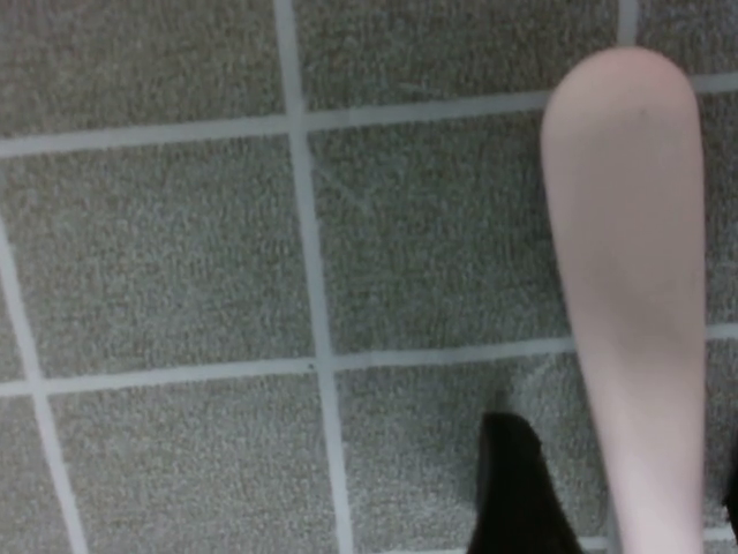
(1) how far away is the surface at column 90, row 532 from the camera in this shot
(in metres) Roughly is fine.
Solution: 0.13 metres
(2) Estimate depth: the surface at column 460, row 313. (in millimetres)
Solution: 117 millimetres
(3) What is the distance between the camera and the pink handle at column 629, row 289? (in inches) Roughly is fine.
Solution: 4 inches
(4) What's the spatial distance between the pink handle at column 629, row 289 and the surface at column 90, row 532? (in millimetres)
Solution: 105 millimetres
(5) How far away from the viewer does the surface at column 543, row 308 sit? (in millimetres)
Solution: 116 millimetres
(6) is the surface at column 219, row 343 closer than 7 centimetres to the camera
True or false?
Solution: False
